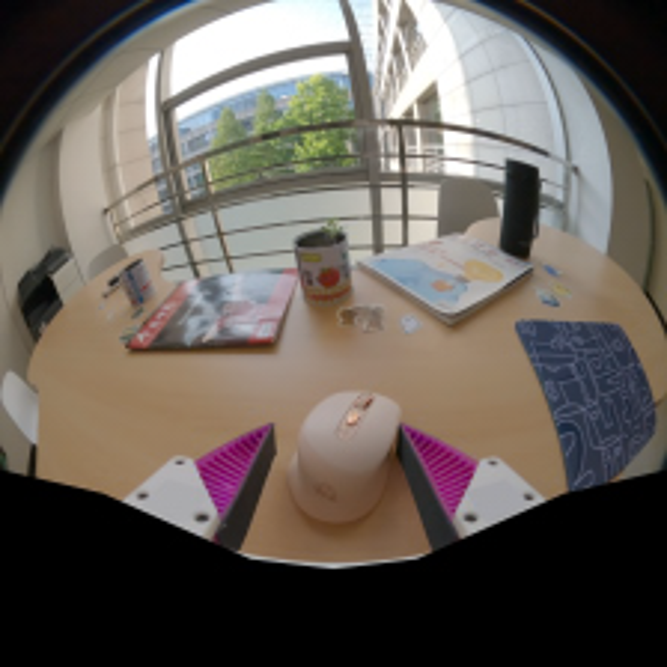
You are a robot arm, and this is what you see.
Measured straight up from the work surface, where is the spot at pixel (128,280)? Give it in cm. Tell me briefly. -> Its height is 6.5 cm.
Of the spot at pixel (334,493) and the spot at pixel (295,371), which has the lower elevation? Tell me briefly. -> It's the spot at pixel (295,371).
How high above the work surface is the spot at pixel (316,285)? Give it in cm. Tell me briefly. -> Its height is 3.3 cm.
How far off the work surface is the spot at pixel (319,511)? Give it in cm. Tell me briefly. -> Its height is 1.9 cm.
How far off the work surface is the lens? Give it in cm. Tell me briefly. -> The camera is at 20.0 cm.
